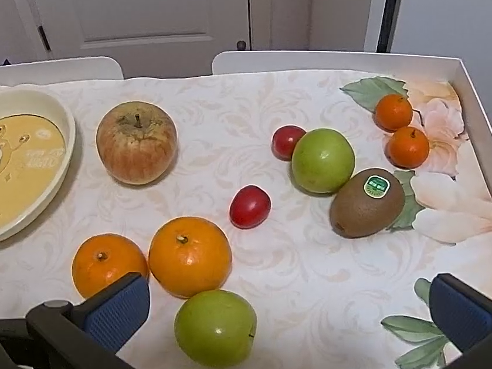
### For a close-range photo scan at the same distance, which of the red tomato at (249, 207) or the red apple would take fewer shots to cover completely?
The red tomato.

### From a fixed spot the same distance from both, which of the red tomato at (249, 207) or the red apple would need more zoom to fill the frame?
The red tomato.

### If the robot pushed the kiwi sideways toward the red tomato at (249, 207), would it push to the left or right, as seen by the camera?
Left.

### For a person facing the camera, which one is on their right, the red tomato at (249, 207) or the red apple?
The red apple.

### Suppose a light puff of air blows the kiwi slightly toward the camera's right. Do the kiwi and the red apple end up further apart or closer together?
Further apart.

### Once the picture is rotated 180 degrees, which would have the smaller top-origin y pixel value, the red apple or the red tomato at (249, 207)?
The red tomato.

